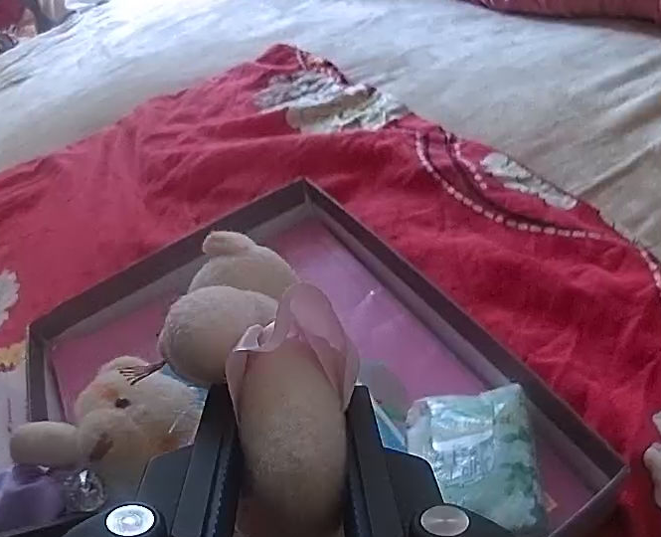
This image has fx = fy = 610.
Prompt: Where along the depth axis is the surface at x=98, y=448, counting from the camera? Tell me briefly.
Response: The depth is 18.1 centimetres.

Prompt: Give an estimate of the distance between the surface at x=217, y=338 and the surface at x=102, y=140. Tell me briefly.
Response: Best guess: 64.8 centimetres.

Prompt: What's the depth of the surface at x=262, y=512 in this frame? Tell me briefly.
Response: It's about 9.9 centimetres away.

